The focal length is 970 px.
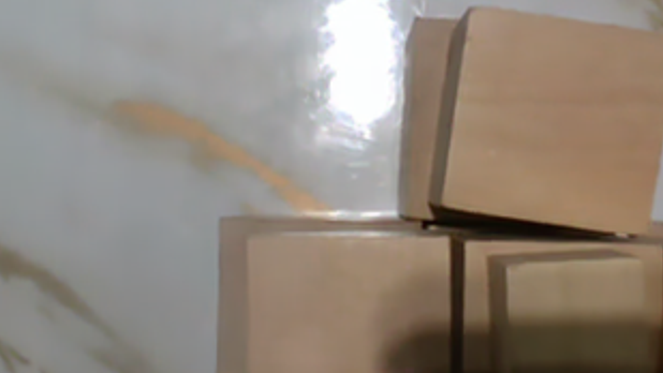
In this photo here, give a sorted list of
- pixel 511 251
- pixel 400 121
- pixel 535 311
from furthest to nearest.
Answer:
pixel 400 121 > pixel 511 251 > pixel 535 311

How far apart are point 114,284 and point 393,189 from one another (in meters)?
0.10

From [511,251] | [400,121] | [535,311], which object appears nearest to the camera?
[535,311]

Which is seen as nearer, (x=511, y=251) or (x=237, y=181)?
(x=511, y=251)

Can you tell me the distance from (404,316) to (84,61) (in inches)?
6.71

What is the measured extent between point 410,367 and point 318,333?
0.076 ft

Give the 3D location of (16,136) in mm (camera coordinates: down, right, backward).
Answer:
(-17, -108, -343)

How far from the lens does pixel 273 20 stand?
0.34m

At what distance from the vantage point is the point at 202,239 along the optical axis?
1.115 ft

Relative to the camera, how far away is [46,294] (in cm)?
34.2

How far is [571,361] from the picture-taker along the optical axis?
19.9 cm

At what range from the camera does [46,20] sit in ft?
1.12

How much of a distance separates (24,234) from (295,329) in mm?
151

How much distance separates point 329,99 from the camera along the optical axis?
0.34m

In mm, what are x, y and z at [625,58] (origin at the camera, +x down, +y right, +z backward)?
(-30, 68, -224)

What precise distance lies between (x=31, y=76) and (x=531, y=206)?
0.639 ft

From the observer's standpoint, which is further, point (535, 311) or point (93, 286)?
point (93, 286)

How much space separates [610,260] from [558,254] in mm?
15

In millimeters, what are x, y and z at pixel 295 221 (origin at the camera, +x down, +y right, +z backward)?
(11, -11, -293)

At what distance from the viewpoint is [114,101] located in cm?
34.1

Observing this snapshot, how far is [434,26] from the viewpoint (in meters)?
0.27

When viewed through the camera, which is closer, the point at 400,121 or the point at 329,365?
the point at 329,365

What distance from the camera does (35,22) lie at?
1.124ft
